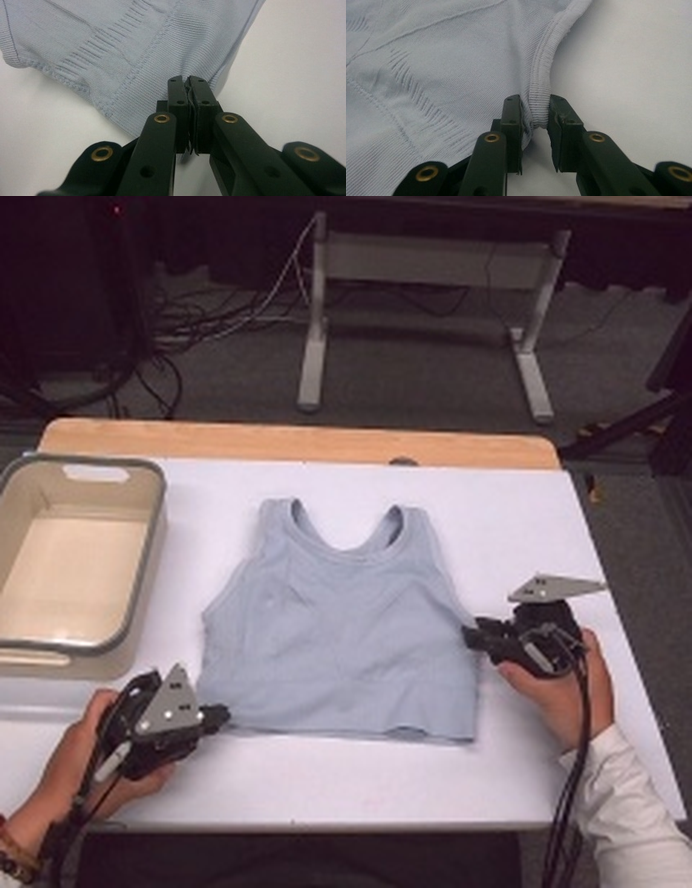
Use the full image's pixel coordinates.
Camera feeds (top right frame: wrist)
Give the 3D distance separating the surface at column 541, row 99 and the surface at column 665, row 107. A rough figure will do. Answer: approx. 0.10 m
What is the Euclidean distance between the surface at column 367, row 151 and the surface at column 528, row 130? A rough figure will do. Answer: approx. 0.10 m
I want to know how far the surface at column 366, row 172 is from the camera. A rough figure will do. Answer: approx. 0.10 m
